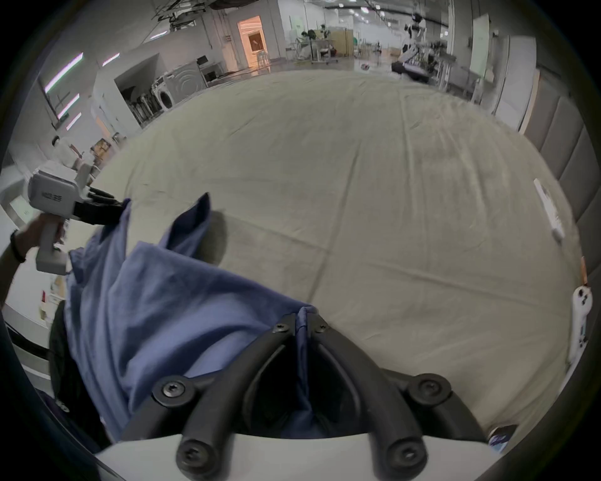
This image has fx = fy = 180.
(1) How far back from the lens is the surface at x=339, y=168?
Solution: Estimated at 6.4 inches.
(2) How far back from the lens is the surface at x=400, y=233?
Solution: Estimated at 4.8 inches.
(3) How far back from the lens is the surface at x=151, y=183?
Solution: Estimated at 8.5 inches.
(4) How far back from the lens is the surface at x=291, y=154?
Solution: Estimated at 7.2 inches.
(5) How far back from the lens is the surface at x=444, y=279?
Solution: Estimated at 3.9 inches.
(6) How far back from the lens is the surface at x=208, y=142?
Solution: Estimated at 9.5 inches.
